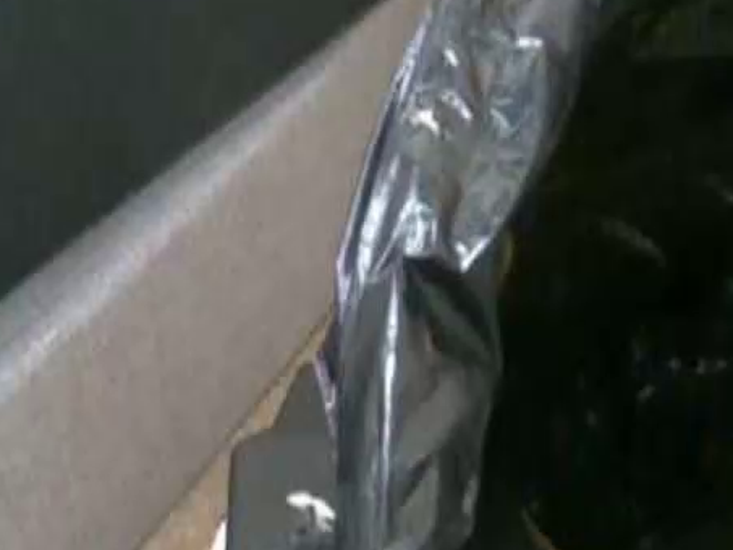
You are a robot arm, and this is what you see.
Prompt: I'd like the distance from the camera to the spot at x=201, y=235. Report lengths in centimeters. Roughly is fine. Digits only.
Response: 47

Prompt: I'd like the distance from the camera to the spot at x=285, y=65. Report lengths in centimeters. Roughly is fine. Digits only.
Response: 51

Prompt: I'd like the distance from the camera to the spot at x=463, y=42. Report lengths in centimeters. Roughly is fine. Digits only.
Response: 11

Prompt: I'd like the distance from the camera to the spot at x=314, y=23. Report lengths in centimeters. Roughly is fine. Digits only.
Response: 52

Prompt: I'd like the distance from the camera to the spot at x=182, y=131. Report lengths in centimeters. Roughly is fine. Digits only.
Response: 45

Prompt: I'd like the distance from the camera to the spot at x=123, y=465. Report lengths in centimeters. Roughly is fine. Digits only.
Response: 47

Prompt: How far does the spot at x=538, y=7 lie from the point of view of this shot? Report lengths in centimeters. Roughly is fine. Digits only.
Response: 11

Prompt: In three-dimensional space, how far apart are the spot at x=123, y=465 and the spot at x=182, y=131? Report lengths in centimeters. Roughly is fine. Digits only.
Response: 16

